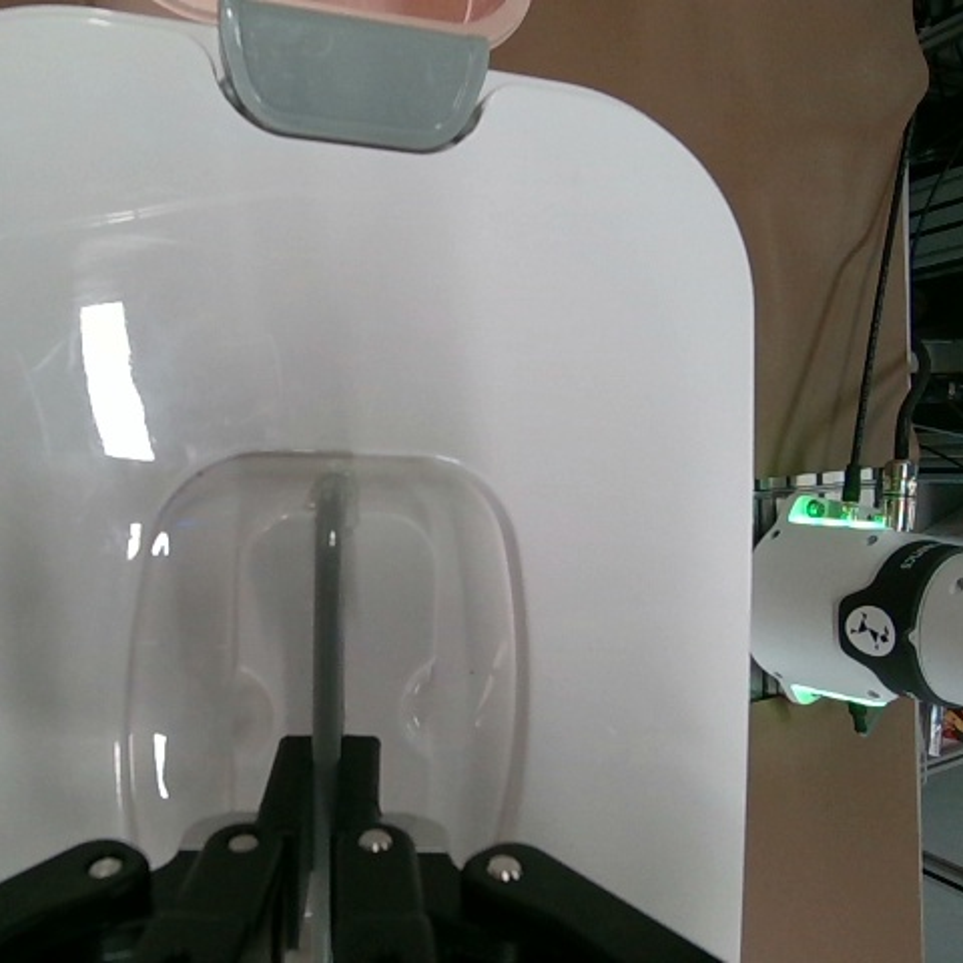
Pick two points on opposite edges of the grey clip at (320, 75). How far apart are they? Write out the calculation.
Real size ≈ 5.9 cm
Endpoints: (223, 59), (476, 101)
Size in pixels = √((476 - 223)² + (101 - 59)²) = 256 px
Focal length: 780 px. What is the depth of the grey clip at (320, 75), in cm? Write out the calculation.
Distance = focal length × real size / size in pixels = 780 × 5.9 / 256 = 18.0 cm
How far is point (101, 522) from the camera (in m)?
0.183
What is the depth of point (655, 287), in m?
0.199
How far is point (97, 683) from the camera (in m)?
0.183
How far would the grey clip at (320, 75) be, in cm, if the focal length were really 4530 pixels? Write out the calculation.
Distance = focal length × real size / size in pixels = 4530 × 5.9 / 256 = 104.4 cm
